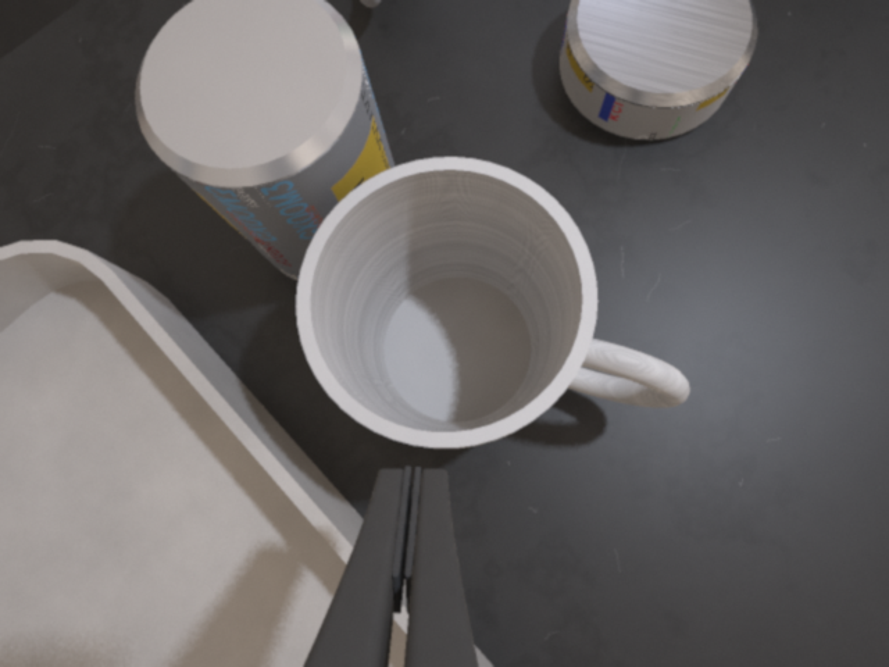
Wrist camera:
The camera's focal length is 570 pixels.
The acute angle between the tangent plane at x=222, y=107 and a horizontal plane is 0°.
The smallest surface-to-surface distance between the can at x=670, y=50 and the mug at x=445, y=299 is 8.6 centimetres.
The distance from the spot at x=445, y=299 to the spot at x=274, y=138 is 11.9 centimetres.
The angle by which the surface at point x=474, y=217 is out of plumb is 4°.
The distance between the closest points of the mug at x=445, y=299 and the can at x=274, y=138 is 0.7 centimetres.
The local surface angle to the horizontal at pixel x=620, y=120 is 90°.
